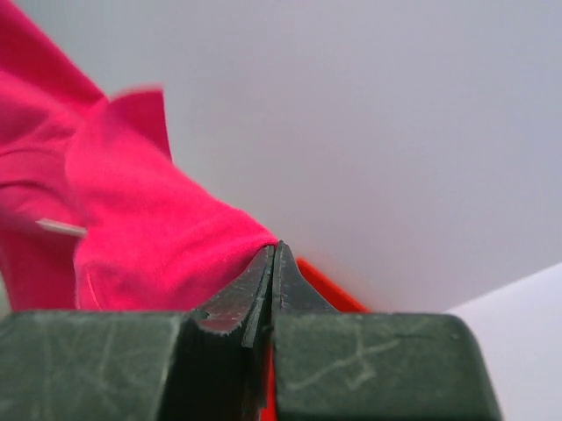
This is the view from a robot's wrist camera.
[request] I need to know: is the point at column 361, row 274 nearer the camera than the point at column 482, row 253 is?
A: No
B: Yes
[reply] A
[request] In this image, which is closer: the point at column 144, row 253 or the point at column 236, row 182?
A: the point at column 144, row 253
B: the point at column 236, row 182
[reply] A
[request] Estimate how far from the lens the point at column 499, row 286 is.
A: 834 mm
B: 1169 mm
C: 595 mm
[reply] C
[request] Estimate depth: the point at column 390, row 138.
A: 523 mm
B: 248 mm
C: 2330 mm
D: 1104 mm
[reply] A
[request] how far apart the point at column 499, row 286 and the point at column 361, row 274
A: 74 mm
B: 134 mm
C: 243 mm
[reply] C
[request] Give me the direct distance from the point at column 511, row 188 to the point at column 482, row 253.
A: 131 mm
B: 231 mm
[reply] A
